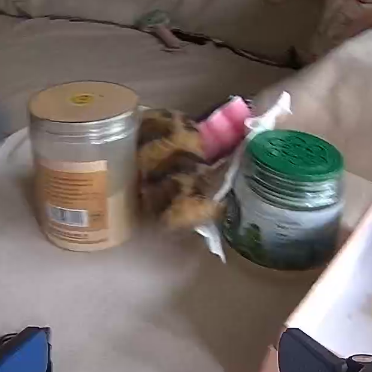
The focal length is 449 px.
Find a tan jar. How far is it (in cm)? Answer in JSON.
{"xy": [83, 165], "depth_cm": 26.6}
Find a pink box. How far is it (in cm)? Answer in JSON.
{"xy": [335, 270], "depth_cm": 21.5}
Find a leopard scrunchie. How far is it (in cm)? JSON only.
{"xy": [170, 177], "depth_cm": 26.3}
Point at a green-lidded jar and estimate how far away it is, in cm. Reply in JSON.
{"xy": [287, 201], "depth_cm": 25.8}
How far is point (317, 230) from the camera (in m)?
0.265
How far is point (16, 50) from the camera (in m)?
0.927
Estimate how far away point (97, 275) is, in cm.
29.1
